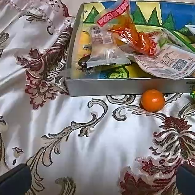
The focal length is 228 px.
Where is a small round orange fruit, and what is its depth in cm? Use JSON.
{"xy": [152, 99], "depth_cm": 30.8}
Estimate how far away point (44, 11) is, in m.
0.437
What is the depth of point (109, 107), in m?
0.317
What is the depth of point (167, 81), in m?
0.310
